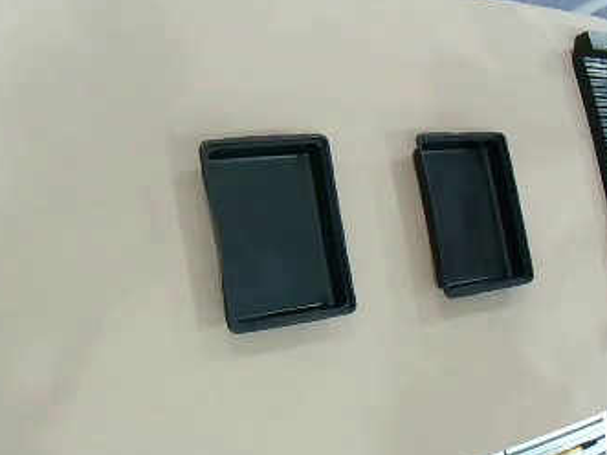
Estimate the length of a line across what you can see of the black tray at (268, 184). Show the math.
Real span ≈ 18.8 cm
Edges: (262, 138), (292, 323)
Apparent span = √((292 − 262)² + (323 − 138)²) = 187 px
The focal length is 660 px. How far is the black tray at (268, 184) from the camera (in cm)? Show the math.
Depth = focal length × real span / apparent span = 660 × 18.8 / 187 = 66.4 cm
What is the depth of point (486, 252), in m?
0.779
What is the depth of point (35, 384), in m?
0.575
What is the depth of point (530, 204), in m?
0.812
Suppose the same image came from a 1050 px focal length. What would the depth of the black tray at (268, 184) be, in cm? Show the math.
Depth = focal length × real span / apparent span = 1050 × 18.8 / 187 = 105.6 cm
